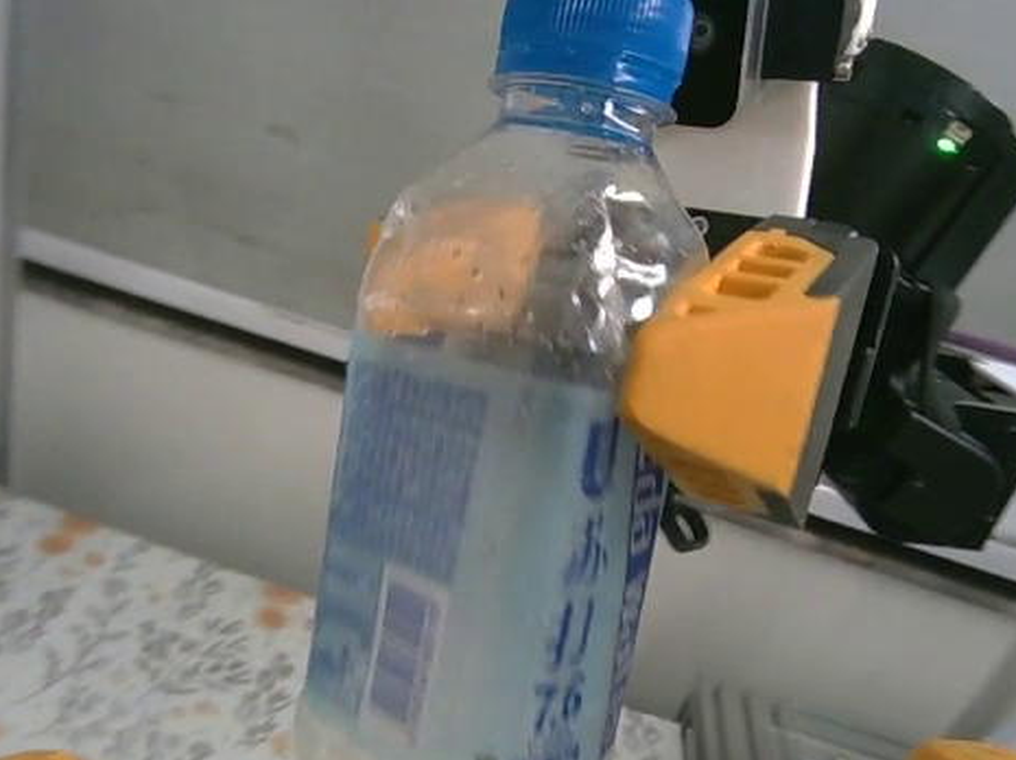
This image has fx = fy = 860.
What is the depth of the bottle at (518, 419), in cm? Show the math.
Real size ≈ 5.2 cm
Edges: (347, 390), (637, 440)
Apparent size = √((637 - 347)² + (440 - 390)²) = 294 px
Distance from the camera = focal length · real size / apparent size = 860 · 5.2 / 294 = 15.2 cm
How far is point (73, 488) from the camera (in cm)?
92.7
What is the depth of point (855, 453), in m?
0.28
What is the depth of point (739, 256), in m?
0.16
